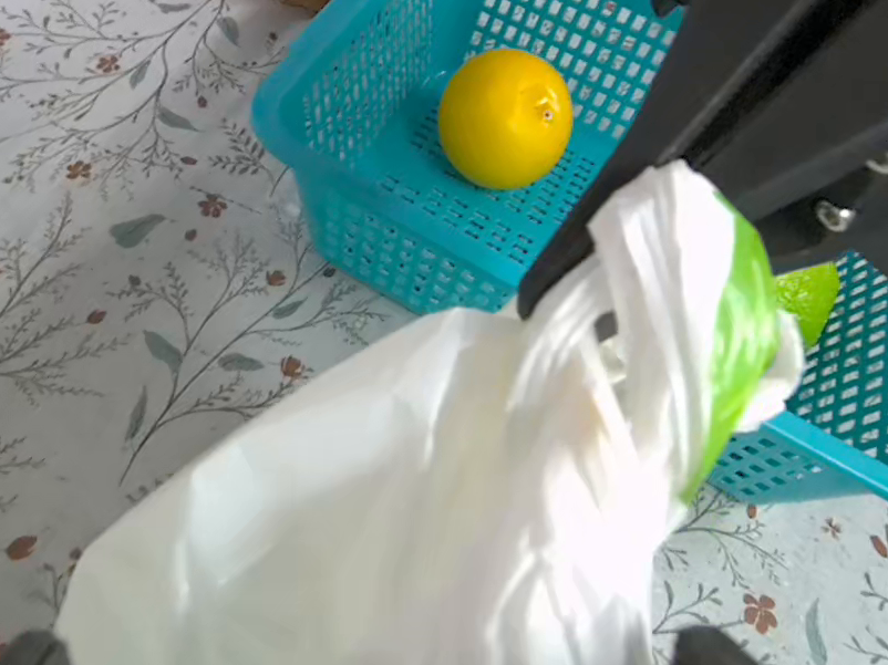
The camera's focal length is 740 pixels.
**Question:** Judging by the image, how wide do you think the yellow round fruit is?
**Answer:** My estimate is 3.2 inches.

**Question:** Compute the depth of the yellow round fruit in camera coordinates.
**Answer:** Estimated at 17.3 inches.

